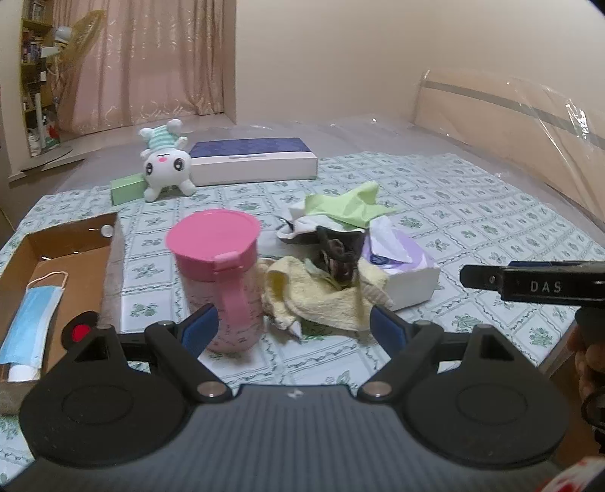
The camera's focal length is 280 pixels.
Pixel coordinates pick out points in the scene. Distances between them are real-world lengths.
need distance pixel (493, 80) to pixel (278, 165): Estimated: 142.7 centimeters.
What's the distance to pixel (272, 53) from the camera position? Close to 128.1 centimeters.
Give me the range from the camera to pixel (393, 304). Looks like 33.1 centimeters.
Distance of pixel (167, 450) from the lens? The camera is 3.6 centimeters from pixel (167, 450).
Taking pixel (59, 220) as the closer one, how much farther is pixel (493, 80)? About 58.4 centimeters further away.
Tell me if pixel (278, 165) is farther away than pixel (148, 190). yep
